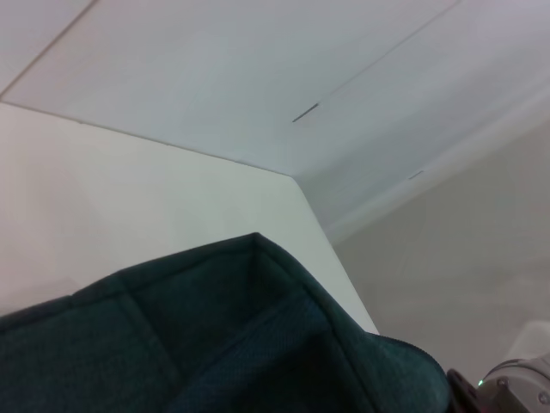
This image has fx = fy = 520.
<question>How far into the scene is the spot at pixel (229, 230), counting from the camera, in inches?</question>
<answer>25.1 in</answer>
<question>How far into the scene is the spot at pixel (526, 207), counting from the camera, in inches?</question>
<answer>57.5 in</answer>
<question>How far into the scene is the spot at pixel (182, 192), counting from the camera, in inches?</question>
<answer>23.3 in</answer>
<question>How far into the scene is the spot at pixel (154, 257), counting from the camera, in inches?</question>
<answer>18.9 in</answer>
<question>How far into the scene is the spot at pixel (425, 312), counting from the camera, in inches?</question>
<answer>61.9 in</answer>
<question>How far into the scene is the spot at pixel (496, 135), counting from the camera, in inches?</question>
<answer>52.1 in</answer>
